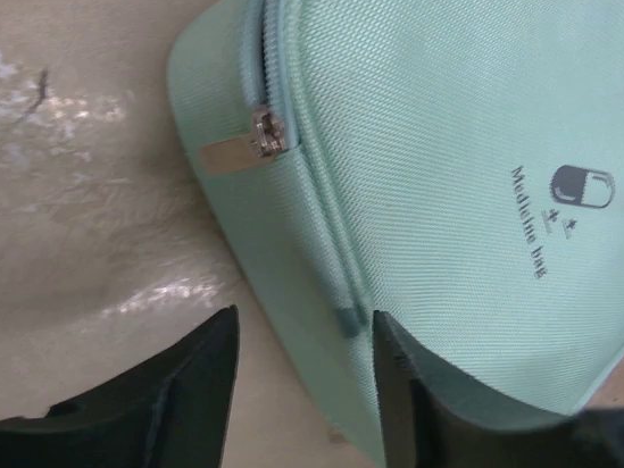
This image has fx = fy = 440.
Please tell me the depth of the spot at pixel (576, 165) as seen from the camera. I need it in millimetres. 190
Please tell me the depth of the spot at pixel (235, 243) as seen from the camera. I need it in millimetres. 198
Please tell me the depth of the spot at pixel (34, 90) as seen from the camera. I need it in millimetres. 163
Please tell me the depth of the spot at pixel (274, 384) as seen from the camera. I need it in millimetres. 239
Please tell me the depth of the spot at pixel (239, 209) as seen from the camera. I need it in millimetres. 172
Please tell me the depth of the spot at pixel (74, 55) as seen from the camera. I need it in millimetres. 168
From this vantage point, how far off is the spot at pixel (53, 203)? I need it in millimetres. 172
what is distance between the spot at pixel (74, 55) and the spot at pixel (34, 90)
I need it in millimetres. 19
